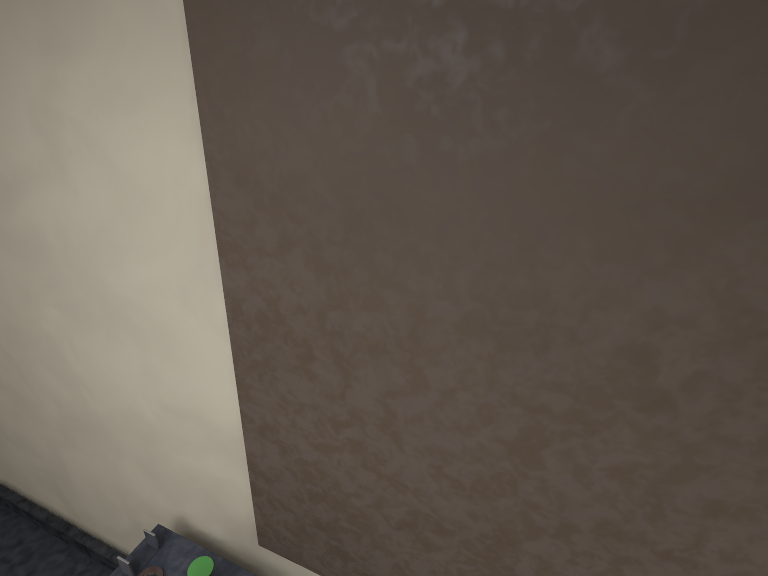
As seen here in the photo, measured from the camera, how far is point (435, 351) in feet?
2.965

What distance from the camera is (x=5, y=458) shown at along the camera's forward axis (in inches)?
92.40

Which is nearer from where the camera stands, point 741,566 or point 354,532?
point 741,566

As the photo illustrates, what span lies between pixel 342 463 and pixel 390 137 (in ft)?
2.914

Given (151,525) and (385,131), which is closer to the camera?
(385,131)

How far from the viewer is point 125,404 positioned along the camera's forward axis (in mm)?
1565

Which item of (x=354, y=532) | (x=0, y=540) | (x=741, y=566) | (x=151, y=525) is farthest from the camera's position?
(x=0, y=540)

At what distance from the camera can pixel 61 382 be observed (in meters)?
1.691

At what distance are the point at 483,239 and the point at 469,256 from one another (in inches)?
1.68

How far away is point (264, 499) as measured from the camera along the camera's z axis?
142.8 centimetres

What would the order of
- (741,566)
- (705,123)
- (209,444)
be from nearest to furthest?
(705,123) → (741,566) → (209,444)

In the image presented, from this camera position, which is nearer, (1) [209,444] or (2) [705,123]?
(2) [705,123]

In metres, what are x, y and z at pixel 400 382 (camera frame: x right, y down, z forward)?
(0.038, 0.220, 0.978)

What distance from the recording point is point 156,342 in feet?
4.338

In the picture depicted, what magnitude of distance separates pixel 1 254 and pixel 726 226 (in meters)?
2.013

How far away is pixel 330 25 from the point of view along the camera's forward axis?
70.8 centimetres

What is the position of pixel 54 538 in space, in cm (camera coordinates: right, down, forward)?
(-186.9, 142.1, 238.6)

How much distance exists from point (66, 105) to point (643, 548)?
1.697 metres

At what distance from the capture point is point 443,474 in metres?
1.050

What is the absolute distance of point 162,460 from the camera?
5.373 ft

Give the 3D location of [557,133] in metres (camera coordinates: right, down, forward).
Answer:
(0.267, -0.238, 0.647)

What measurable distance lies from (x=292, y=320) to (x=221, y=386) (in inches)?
17.23

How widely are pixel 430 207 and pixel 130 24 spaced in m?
0.743
